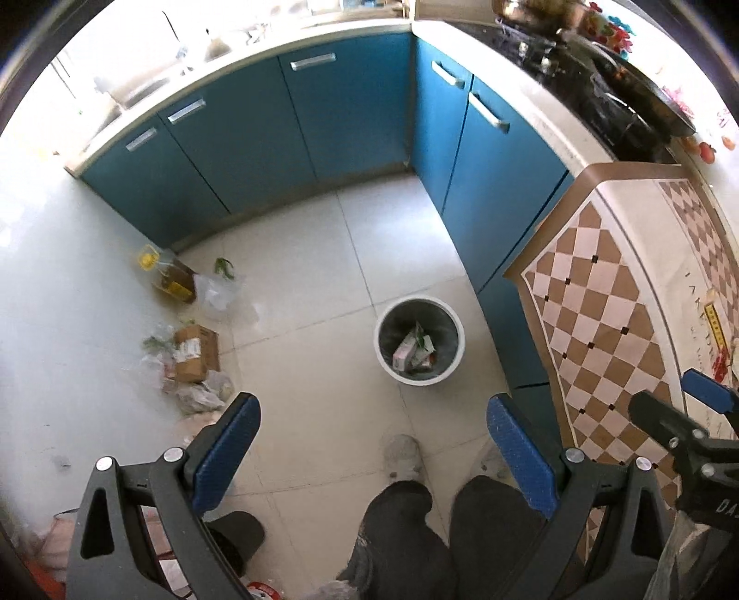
sensor-to-round white trash bin located at <455, 318> distance (centimetres)	73.9
range the green scrap located at <224, 267> to the yellow cap located at <147, 259> (centimetres)	36.1
the cardboard box located at <196, 353> depth (from camera) (centimetres)	86.9
more distant: the yellow cap located at <147, 259> or the green scrap located at <224, 267>	green scrap
range the round white trash bin located at <455, 318> to the cardboard box located at <196, 353> (centimetres)	87.1
camera depth of the point at <366, 160> (centimetres)	104.0
